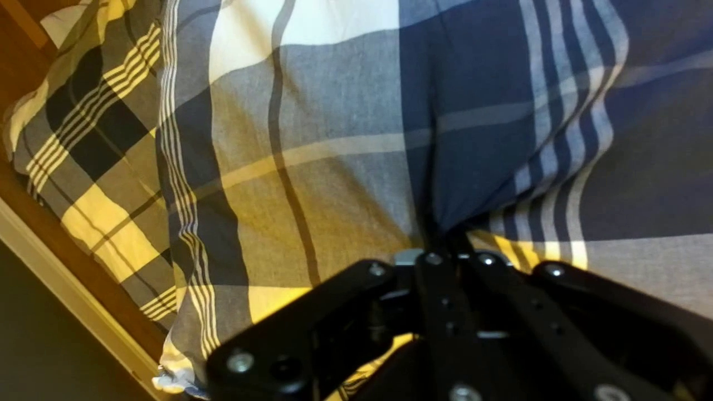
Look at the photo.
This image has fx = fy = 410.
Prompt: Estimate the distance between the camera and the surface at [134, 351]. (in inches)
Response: approximately 71.8 inches

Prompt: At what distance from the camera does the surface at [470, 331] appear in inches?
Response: approximately 3.5 inches

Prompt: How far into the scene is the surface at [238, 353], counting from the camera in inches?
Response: approximately 3.4 inches

